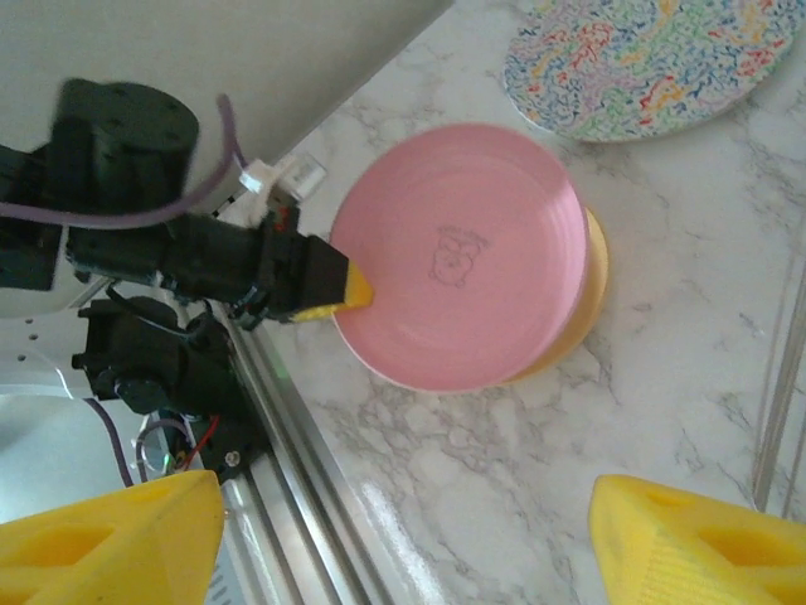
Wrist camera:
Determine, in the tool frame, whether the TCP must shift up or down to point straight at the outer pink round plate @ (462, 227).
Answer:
down
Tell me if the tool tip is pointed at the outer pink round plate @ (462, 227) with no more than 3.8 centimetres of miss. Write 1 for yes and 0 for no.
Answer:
0
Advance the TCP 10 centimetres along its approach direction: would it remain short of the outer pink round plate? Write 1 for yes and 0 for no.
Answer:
1
